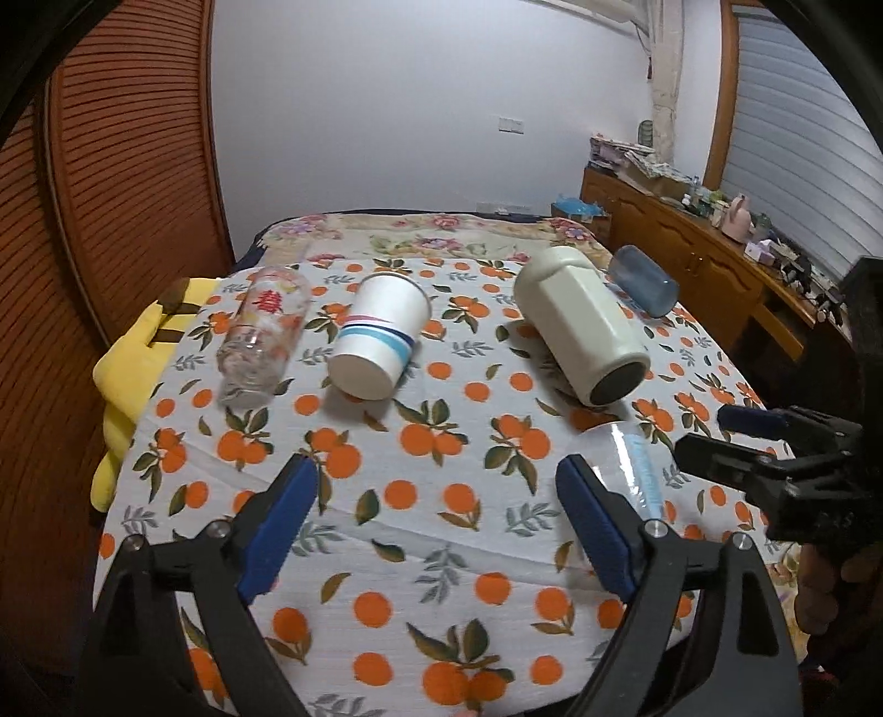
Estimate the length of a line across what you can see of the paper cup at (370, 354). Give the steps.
Actual size ≈ 10.0 cm
Endpoints: (352, 396), (404, 279)
Apparent size = √((404 - 352)² + (396 - 279)²) = 128 px
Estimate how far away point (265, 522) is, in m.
0.075
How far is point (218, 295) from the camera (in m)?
0.349
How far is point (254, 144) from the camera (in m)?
1.491
